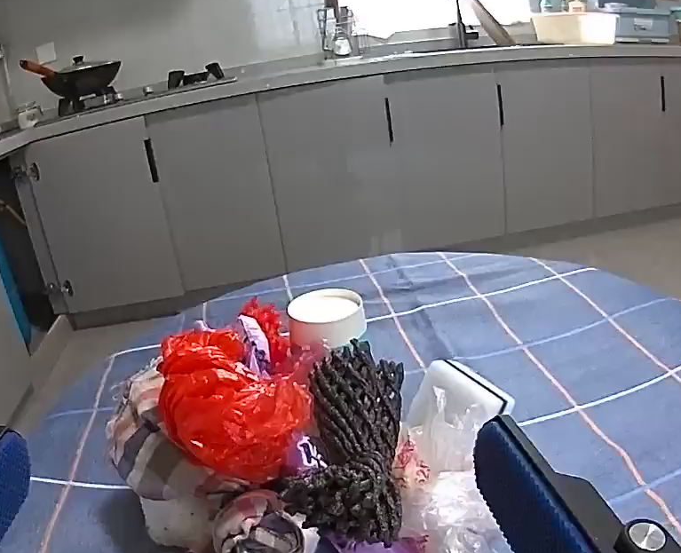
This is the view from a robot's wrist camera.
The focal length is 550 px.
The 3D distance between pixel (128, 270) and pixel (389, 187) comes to 0.97 meters.
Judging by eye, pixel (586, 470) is 0.30 meters from the camera.
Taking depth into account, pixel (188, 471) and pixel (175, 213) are 1.67 meters apart.
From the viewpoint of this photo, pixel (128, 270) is 1.86 meters away.
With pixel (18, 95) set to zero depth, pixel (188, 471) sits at -1.76 meters.
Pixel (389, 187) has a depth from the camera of 1.91 meters.
